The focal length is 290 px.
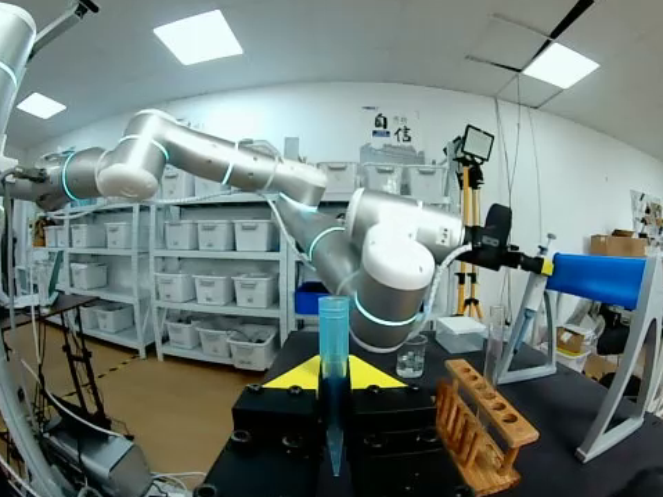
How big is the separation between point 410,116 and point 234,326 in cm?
248.7

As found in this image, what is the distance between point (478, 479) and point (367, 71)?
2.86m

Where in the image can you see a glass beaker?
[411,355]

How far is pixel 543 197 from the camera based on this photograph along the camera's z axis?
8.101 ft

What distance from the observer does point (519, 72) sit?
1885 mm

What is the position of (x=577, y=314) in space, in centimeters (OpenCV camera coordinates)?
(272.2, 72.5, 230.7)

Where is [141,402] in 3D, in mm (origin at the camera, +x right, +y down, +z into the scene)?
(-1241, 991, 1406)

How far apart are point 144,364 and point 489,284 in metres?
3.19

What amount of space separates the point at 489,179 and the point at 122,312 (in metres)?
3.85

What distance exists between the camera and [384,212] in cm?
44.8

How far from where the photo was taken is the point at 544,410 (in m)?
0.34

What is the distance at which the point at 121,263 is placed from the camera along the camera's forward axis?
2578mm

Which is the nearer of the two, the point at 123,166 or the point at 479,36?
the point at 123,166

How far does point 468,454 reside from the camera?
0.817ft

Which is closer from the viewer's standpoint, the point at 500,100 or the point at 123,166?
the point at 123,166

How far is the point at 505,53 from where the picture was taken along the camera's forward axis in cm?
170.0

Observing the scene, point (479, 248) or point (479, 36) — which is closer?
point (479, 248)

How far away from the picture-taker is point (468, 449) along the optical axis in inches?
10.80
